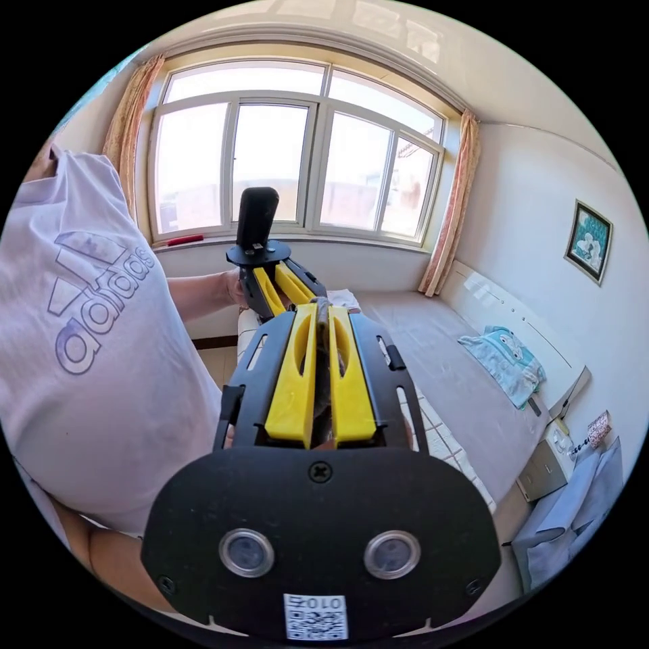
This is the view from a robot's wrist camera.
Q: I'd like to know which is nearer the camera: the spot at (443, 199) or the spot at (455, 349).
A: spot at (455, 349)
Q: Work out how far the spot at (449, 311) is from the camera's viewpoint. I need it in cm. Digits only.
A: 177
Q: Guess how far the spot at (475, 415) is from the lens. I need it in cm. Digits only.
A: 83
